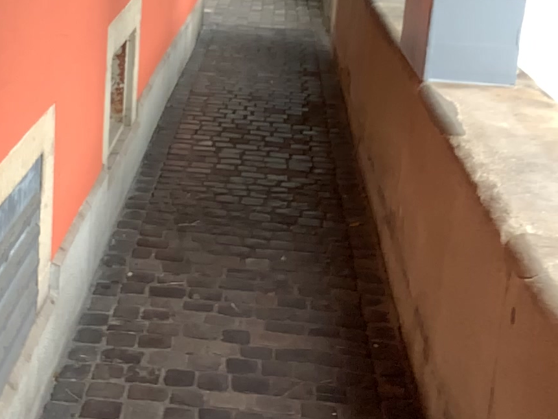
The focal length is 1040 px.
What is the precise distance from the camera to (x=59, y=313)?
9.83ft

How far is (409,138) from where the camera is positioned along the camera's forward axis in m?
3.24

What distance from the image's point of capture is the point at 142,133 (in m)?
4.90

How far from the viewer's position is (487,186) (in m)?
2.36

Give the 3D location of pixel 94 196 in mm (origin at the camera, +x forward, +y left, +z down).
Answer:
(3759, 677, -46)

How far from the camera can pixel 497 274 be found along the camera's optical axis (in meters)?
2.05

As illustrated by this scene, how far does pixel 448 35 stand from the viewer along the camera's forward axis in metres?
3.27

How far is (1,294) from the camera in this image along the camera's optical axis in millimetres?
2176

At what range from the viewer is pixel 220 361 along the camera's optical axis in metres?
2.96

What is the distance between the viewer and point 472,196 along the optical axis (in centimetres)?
236
